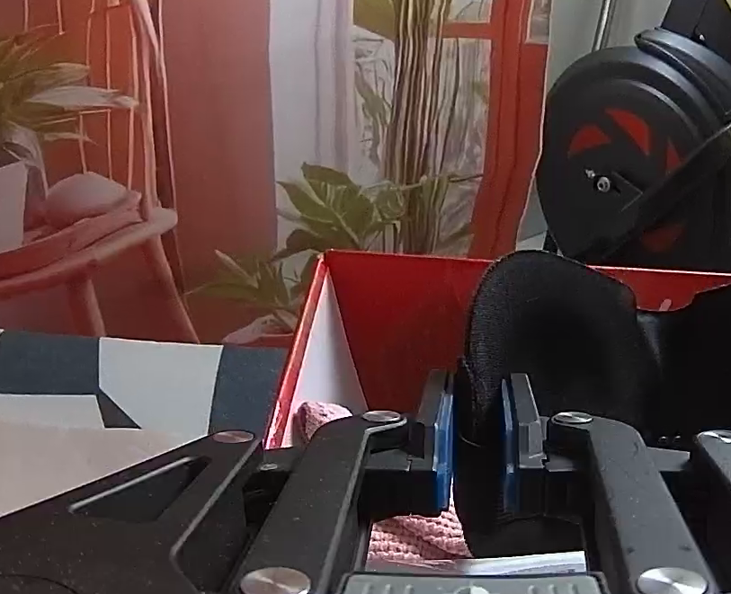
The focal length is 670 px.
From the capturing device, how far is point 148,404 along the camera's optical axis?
419 millimetres

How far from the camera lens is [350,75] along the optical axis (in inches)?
27.44

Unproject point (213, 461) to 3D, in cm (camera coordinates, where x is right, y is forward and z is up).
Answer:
(-2.3, 9.5, -2.4)

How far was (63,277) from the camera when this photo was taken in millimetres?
650

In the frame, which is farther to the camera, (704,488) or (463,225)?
(463,225)

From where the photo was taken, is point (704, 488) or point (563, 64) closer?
point (704, 488)

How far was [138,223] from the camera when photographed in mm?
673

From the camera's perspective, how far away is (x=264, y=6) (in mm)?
610

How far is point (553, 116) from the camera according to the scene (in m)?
1.167

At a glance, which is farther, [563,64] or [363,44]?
[563,64]

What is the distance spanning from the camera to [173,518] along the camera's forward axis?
0.078 m

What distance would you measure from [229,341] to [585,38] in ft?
3.130

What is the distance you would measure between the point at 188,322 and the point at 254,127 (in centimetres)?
23.9

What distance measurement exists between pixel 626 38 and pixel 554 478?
4.431 ft

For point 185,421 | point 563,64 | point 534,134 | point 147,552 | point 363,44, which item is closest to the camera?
point 147,552

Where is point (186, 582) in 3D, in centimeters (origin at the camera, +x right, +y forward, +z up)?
(-2.0, 6.5, -3.0)

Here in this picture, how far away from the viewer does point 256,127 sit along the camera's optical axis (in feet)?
2.233

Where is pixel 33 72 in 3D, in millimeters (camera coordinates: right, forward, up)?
(-306, 529, 190)

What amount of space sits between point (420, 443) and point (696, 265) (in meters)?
1.044

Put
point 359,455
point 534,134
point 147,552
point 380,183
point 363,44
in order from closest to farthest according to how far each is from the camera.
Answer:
point 147,552, point 359,455, point 363,44, point 380,183, point 534,134

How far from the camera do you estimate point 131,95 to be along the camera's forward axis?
59.4cm

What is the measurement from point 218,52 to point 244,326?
329 millimetres

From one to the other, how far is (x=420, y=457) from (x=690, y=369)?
0.140 m
